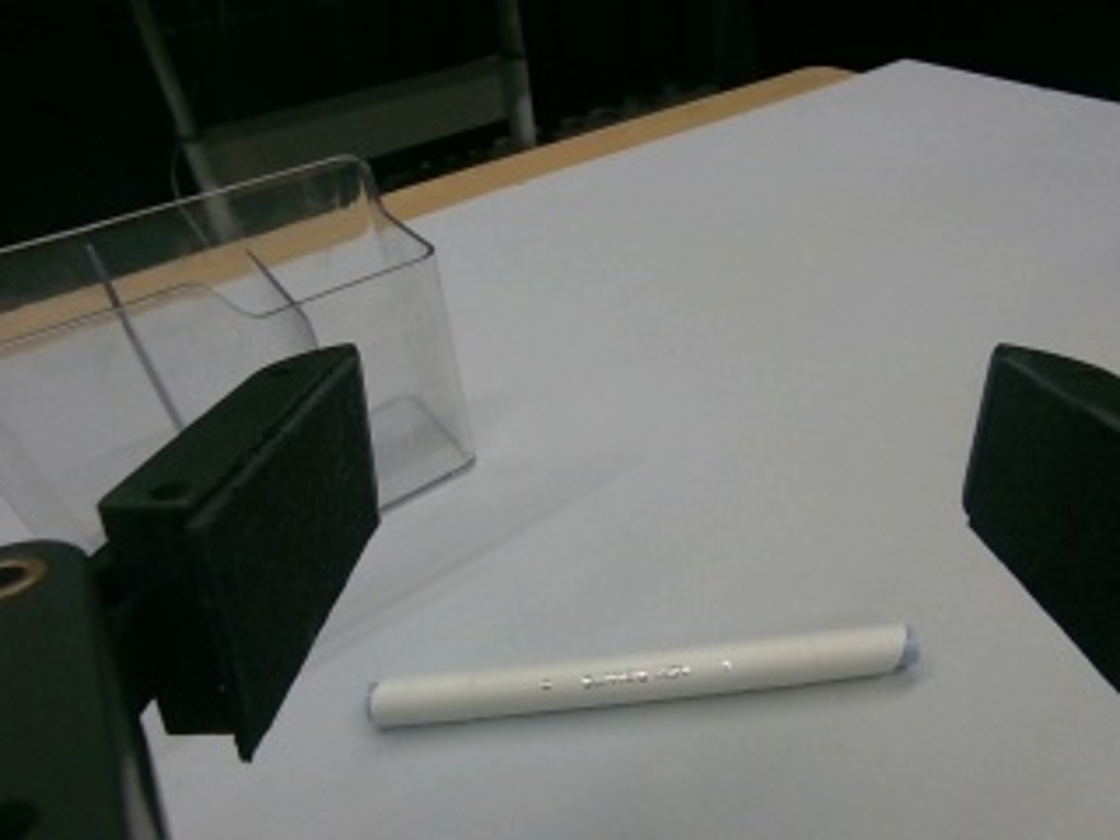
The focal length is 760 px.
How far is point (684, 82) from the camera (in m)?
2.488
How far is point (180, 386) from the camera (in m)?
0.202
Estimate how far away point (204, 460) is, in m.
0.072
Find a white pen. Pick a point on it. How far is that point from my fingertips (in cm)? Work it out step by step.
Where the fingertips would meet: pixel (684, 433), depth ≈ 11.2 cm
White pen: pixel (866, 652), depth ≈ 20.5 cm
Ahead = object depth − fingertip depth = 20.5 − 11.2 = 9.3 cm
Right of the fingertips ≈ 5.8 cm
Down from the fingertips ≈ 6.1 cm
Distance = √(ahead² + right² + down²) = √(9.3² + 5.8² + 6.1²) = 12.5 cm
